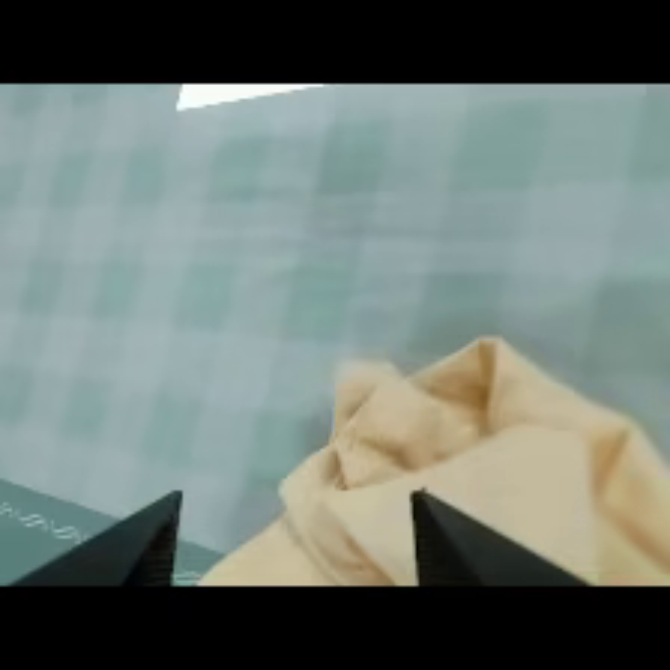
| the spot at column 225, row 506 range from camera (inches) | 14.4 |
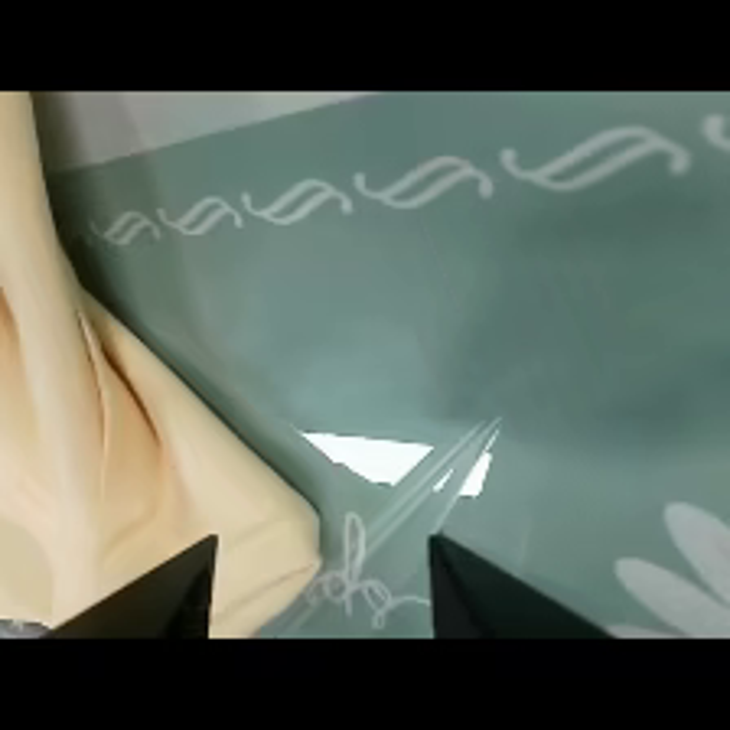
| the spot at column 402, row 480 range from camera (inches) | 7.9 |
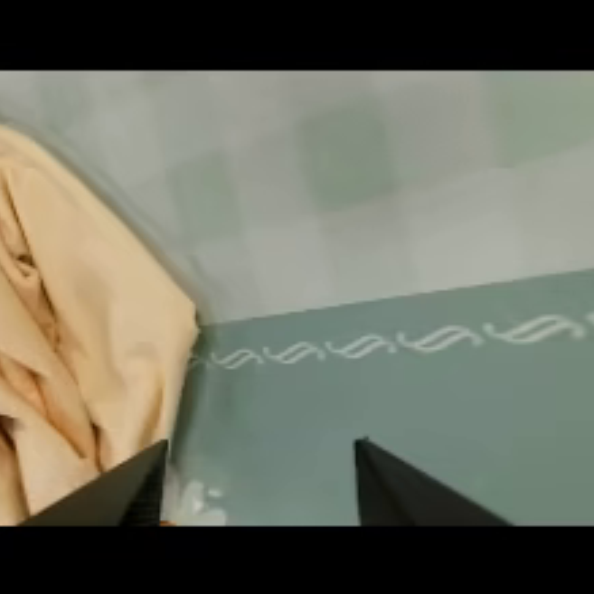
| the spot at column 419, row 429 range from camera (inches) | 9.8 |
